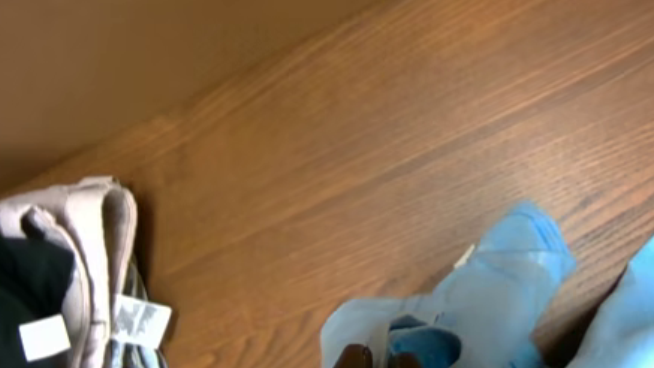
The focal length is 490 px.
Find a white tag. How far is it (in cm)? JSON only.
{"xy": [44, 334], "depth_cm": 35.8}
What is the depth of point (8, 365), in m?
0.35
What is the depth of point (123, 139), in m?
0.52
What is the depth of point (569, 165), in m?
0.41
